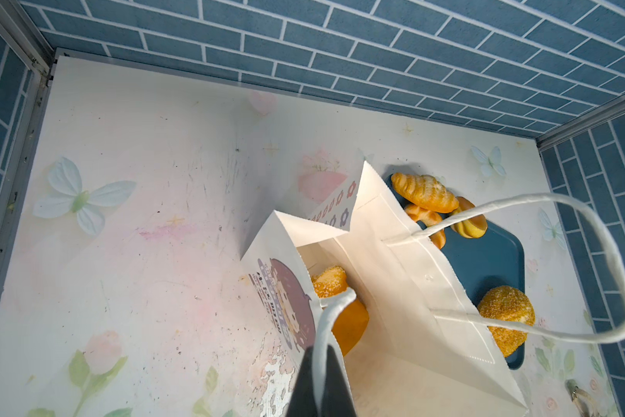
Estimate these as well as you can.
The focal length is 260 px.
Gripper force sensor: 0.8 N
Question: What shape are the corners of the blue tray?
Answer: The corners of the blue tray are rounded.

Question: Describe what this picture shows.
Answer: A view from above of an open white paper bag with bread inside, next to a blue tray holding several bread items on a pale surface decorated with flowers and butterflies.

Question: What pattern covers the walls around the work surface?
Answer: The walls have a blue brick-style tile pattern with pale lines between the tiles.

Question: How far apart are the jaw tips and the bag near (394, 282) in m?
Answer: 0.200

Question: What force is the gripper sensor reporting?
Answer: The gripper force sensor reports 0.8 N.

